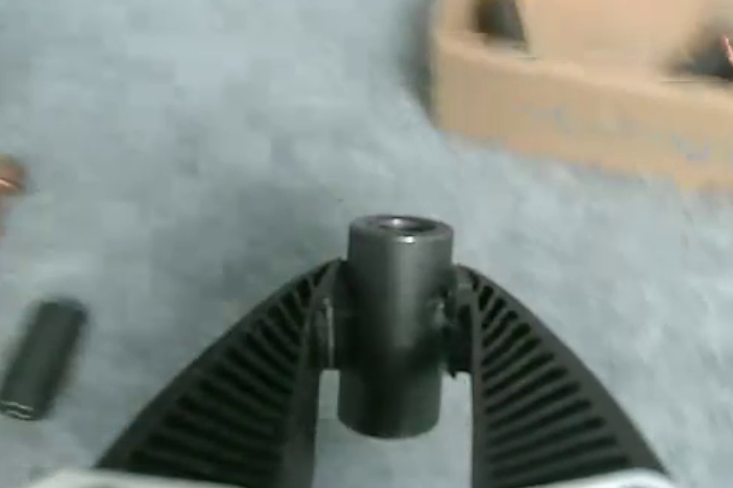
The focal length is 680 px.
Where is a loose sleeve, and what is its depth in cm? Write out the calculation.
Pixel: (41, 356)
Edges: (16, 347), (68, 370)
Apparent size = √((68 − 16)² + (370 − 347)²) = 57 px
Real size ≈ 1.7 cm
Distance = focal length × real size ÷ apparent size = 680 × 1.7 ÷ 57 = 20.3 cm
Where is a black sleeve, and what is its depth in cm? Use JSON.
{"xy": [393, 256], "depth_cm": 11.0}
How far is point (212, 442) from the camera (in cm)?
8.1
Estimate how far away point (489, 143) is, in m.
0.268
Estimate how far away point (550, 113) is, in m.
0.250
